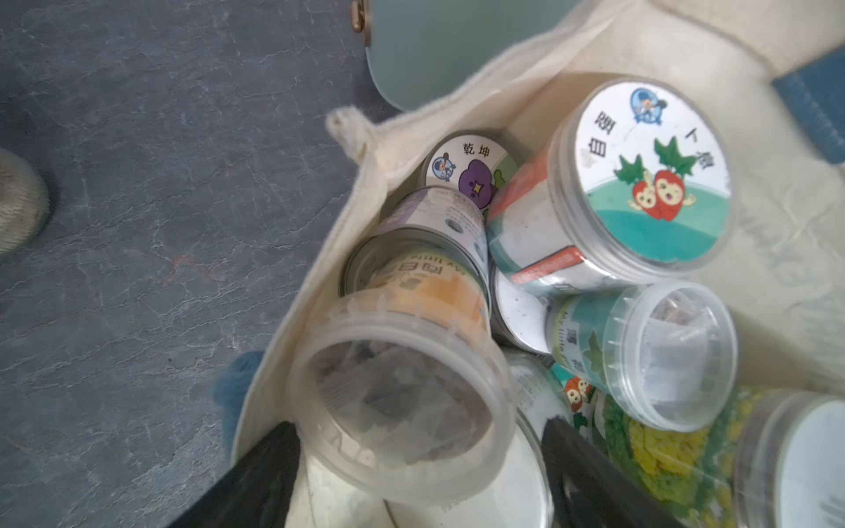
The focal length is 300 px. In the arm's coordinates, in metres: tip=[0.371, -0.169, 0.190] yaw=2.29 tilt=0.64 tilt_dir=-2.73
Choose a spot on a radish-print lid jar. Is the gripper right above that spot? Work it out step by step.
Radish-print lid jar: at (649, 178)
Where the gripper would land: (376, 352)
Error right in the picture ≈ 0.095 m
Error up in the picture ≈ 0.086 m
Picture right, in the arm's axes = (cos(yaw), sin(yaw)) = (cos(2.29), sin(2.29)) = (-0.659, 0.752)
Picture up, in the arm's axes = (-sin(yaw), cos(yaw)) = (-0.752, -0.659)
Move = error right × picture right + error up × picture up = 0.095 × (-0.659, 0.752) + 0.086 × (-0.752, -0.659) = (-0.127, 0.015) m
Goal = tip + move = (0.371, -0.169) + (-0.127, 0.015) = (0.244, -0.154) m
Length of the move = √((-0.127)² + 0.015²) = 0.128 m
Lined up (within 0.02 m)? 0.128 ≥ 0.02, so no
